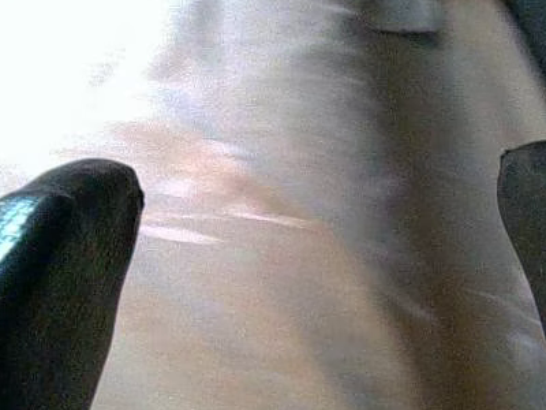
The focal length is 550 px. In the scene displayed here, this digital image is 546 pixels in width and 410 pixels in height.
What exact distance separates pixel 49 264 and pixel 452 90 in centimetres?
47.7

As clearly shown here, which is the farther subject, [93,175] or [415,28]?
[415,28]

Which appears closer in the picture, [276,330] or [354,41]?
[276,330]

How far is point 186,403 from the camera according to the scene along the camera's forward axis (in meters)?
0.173

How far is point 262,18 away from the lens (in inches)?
13.82

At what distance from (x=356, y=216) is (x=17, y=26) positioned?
1.020ft

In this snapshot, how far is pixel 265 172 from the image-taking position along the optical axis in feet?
0.819

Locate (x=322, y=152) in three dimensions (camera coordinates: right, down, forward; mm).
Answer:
(24, -25, 263)

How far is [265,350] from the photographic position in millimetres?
182

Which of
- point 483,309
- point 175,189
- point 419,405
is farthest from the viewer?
point 483,309

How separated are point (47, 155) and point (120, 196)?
0.218 metres

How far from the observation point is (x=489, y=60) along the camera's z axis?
0.514m

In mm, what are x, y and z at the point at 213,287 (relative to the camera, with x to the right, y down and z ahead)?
(-22, 31, 206)

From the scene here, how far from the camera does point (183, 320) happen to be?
0.647ft

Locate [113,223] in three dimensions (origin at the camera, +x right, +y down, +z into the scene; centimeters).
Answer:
(-2.5, 0.3, 8.8)

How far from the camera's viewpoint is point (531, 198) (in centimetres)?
8.6

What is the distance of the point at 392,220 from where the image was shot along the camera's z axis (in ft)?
0.830

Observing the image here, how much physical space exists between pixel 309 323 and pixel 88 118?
186mm

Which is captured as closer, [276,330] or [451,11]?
[276,330]

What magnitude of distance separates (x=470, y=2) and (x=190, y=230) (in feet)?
1.596

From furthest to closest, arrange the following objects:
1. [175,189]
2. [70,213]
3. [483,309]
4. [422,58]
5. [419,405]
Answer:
[422,58] > [483,309] > [175,189] > [419,405] > [70,213]

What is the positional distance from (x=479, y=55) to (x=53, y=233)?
0.528 m

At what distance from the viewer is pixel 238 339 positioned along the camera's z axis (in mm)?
187
